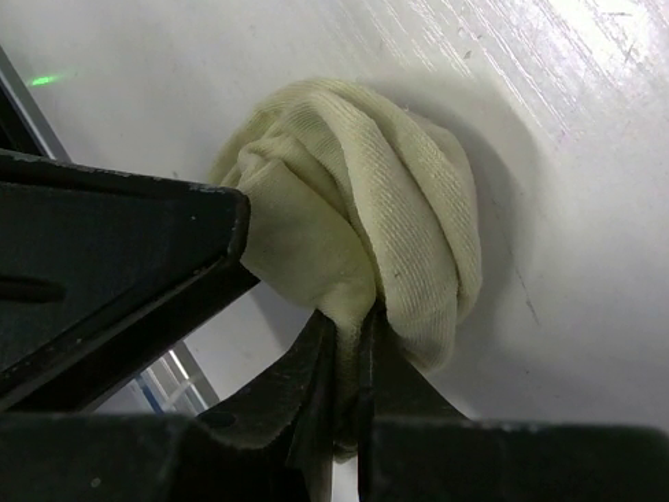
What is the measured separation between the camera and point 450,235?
0.110 m

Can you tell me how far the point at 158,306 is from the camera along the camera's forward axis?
106 mm

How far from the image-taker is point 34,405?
0.100m

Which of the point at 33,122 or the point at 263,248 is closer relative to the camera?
the point at 263,248

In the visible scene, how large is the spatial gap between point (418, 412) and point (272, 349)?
139 mm

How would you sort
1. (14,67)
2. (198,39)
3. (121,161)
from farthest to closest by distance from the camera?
(14,67) > (121,161) > (198,39)

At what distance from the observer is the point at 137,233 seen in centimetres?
10.3

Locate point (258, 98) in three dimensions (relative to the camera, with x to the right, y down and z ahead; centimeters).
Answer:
(-2.2, -4.4, 15.7)

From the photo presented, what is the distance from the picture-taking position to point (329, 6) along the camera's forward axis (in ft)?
0.411

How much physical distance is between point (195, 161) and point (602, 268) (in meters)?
0.144

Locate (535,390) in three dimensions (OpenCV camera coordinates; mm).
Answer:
(48, 33, 125)

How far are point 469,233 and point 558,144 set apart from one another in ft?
0.080

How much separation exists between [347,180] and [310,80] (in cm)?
2.5

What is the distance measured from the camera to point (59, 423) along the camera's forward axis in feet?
0.116

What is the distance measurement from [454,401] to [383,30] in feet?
0.318

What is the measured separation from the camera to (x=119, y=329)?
0.102 meters

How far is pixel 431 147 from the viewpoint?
106 mm

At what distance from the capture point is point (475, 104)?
0.108 meters

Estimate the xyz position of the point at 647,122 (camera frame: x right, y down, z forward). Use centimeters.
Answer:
(5.2, -2.1, 8.6)

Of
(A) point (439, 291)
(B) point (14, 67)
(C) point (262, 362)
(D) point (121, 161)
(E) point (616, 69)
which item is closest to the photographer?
(E) point (616, 69)

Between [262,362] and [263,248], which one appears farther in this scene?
[262,362]

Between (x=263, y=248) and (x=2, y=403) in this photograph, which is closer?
(x=2, y=403)
